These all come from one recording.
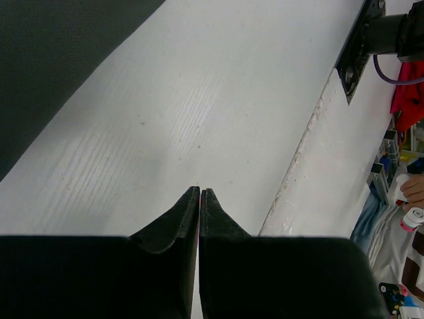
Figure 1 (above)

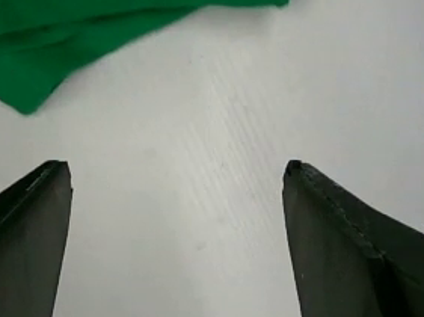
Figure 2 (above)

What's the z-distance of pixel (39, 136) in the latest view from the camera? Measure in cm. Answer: 26.7 centimetres
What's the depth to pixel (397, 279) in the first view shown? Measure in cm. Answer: 115.0 centimetres
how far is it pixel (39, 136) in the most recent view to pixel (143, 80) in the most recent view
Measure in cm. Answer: 5.4 centimetres
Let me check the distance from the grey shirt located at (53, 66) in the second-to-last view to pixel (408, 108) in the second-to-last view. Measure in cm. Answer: 89.2 centimetres
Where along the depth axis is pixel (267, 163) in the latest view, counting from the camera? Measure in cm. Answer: 28.6 centimetres
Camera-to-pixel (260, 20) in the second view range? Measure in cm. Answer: 26.6 centimetres
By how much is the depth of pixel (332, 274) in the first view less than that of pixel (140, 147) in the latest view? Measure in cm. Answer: 24.4 centimetres
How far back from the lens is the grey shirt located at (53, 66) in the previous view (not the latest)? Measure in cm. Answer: 14.8 centimetres
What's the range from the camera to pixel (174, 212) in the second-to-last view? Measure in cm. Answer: 10.3 centimetres
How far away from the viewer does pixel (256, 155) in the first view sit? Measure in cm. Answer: 33.5 centimetres
